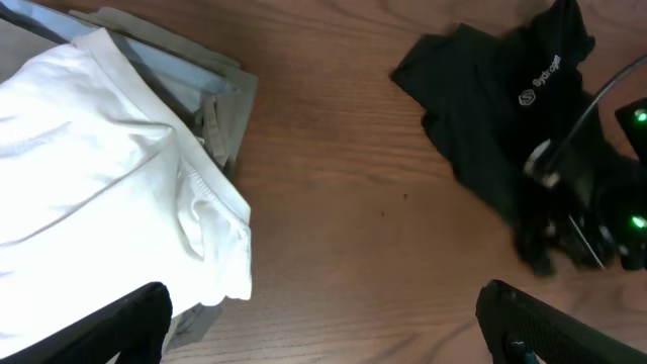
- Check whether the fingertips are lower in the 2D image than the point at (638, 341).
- No
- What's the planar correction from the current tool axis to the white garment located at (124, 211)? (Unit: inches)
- Left 5.4 in / down 1.7 in
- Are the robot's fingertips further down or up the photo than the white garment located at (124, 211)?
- Down
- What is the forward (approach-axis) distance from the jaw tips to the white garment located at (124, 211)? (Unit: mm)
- 119 mm
